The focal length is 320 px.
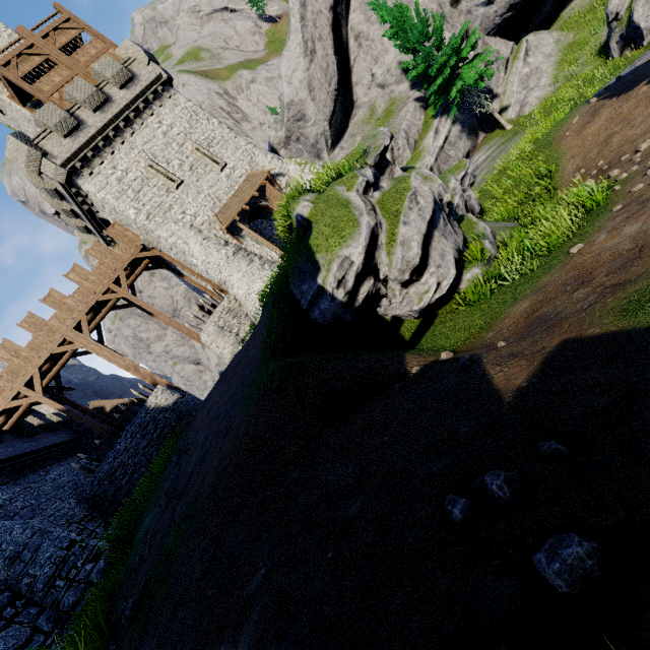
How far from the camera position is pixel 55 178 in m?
19.7

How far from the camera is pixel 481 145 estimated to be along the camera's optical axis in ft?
88.5

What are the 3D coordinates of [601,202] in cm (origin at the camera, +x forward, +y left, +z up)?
(870, -740, 327)

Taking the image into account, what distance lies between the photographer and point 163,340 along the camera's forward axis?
59750 millimetres

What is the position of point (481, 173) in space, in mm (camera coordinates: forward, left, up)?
(22797, -11007, 10650)

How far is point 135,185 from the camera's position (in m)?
21.1

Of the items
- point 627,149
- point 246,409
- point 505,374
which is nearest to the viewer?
point 505,374

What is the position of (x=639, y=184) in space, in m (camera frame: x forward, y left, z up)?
(7.75, -7.49, 3.35)

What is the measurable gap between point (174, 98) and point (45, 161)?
9.53 metres

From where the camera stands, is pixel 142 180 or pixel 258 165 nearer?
pixel 142 180

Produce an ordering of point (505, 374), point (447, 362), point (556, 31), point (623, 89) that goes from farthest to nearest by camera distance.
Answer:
point (556, 31) → point (623, 89) → point (447, 362) → point (505, 374)

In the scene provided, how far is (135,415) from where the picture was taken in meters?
20.9

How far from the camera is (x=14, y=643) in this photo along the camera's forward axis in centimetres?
952

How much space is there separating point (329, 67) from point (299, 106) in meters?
3.98

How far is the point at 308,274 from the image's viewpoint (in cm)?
923

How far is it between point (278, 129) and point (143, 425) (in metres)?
28.8

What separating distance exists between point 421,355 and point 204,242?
18.0m

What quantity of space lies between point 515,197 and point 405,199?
10125 millimetres

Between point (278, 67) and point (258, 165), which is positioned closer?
point (258, 165)

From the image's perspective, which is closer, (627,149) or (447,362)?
(447,362)

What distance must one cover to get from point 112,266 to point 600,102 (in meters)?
28.9

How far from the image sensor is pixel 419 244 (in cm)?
864

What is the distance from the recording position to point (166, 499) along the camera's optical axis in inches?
391
